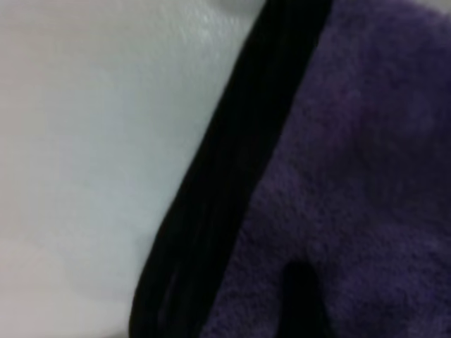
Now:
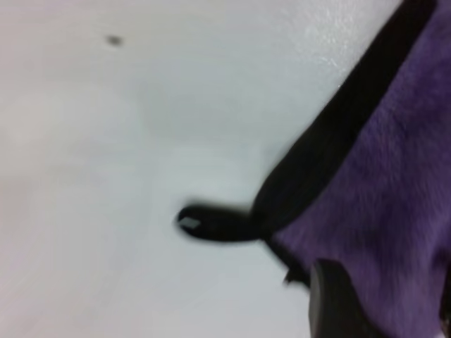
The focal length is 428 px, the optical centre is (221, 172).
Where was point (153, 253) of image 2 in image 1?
out of view
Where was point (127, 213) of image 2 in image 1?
out of view
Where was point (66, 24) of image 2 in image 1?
out of view
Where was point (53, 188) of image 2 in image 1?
out of view
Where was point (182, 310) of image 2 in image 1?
out of view
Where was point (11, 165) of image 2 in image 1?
out of view
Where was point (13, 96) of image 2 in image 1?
out of view
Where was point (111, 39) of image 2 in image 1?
out of view
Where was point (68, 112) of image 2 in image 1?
out of view
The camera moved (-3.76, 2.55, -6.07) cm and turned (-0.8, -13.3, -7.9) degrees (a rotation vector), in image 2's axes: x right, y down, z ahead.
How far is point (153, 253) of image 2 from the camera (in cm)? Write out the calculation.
In image 1: out of view, so can't triangulate
Depth ≈ 24.4 cm
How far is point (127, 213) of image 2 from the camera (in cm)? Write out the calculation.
In image 1: out of view, so can't triangulate
Depth ≈ 23.5 cm
